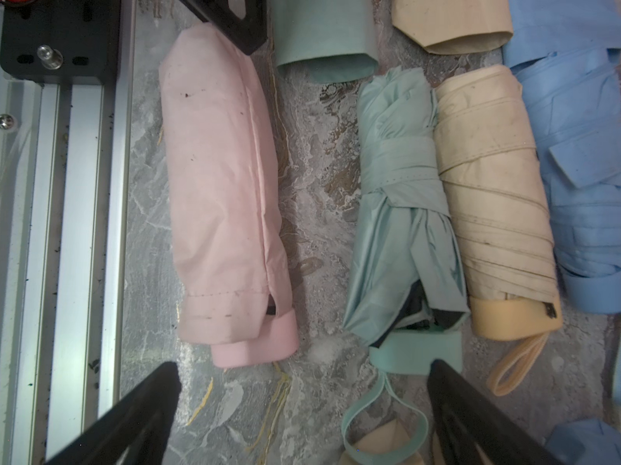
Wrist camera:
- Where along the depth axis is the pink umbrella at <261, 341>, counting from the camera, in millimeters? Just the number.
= 147
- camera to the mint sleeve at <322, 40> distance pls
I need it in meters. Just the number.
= 0.162
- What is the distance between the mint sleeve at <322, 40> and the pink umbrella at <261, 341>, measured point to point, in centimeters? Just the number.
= 17.3
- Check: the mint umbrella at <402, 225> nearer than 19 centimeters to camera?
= Yes.
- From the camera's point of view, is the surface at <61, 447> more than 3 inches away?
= Yes.
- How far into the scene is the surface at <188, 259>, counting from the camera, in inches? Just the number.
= 5.5
